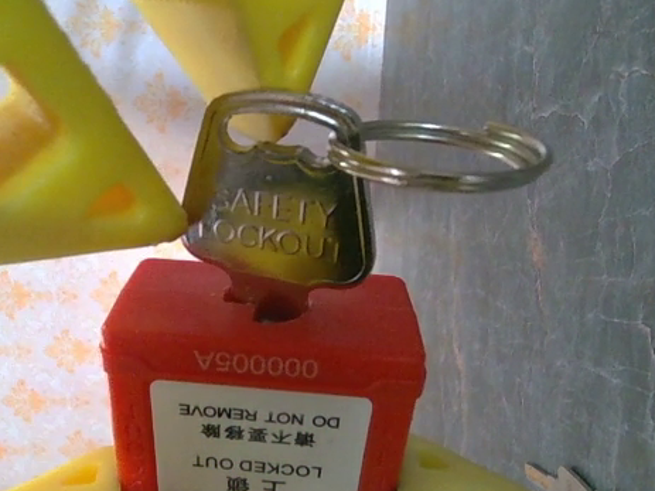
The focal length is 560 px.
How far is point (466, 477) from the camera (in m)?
0.07
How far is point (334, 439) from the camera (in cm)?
6.8
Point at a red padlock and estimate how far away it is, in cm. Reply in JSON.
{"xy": [262, 432], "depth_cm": 6.8}
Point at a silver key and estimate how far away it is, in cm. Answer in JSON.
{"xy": [566, 488], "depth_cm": 22.3}
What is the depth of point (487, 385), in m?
0.30
